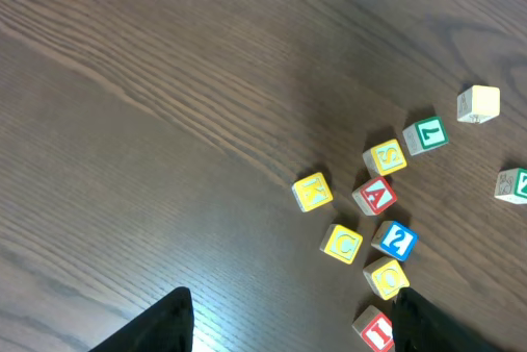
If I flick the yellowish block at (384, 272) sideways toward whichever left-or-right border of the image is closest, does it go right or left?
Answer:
Right
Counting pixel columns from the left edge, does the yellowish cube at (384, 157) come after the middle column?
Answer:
Yes
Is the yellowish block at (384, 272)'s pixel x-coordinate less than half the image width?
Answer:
No
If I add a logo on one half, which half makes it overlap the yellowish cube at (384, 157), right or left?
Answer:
Right
